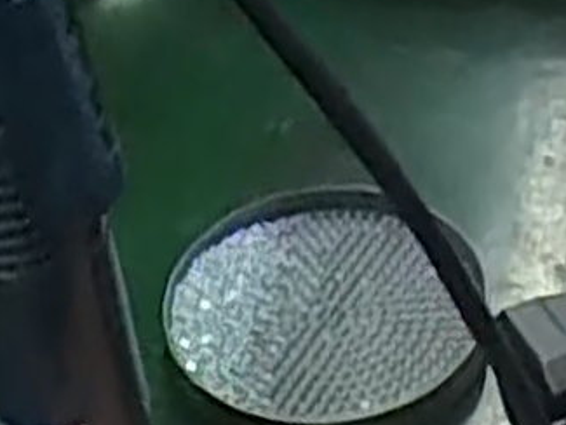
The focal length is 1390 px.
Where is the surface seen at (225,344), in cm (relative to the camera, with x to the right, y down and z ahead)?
(-2.0, 4.6, 49.1)

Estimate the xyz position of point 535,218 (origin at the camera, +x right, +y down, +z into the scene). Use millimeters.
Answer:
(99, 2, 536)

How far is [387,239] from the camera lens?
1.732 feet

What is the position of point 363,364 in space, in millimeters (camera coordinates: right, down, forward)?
(28, 53, 484)

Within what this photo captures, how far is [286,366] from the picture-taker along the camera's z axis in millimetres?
486

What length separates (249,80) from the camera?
583 millimetres

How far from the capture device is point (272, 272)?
1.706 ft

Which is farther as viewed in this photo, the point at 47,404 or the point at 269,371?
the point at 269,371

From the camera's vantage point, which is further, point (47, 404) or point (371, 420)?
point (371, 420)

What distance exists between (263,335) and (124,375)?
0.20m

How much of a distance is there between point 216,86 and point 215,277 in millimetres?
121

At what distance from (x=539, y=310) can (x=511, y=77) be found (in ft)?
0.90

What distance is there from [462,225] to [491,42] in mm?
135

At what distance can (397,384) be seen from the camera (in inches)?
18.68

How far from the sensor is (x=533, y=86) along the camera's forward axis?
60.0 cm

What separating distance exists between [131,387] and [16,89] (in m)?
0.09

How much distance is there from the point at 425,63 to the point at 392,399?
0.19 metres

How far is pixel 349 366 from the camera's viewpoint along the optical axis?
0.48 m

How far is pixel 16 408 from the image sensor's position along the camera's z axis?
0.29 m

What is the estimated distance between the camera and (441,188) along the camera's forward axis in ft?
1.71
